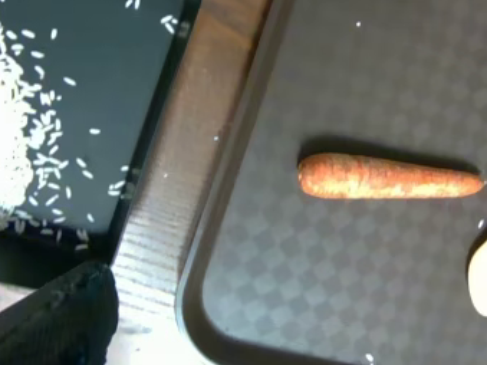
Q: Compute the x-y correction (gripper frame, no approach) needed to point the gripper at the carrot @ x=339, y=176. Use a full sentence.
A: The in-plane displacement from the gripper axis to the carrot @ x=339, y=176 amounts to 21 millimeters right and 83 millimeters down.
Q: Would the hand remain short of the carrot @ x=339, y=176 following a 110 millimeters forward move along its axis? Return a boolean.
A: True
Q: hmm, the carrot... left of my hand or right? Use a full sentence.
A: The side of the gripper that the carrot is on is the right.
